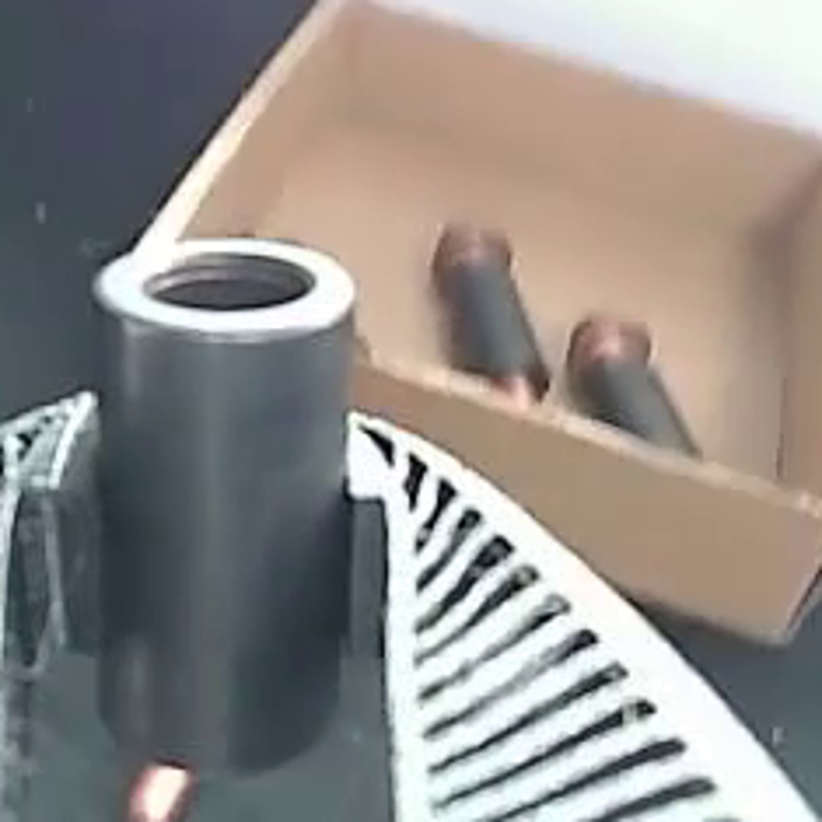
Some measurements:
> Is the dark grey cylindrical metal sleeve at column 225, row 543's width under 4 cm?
yes
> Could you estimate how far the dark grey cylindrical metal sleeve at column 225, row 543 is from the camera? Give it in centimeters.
~12.2 cm
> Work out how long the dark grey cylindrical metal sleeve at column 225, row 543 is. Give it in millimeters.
~43 mm
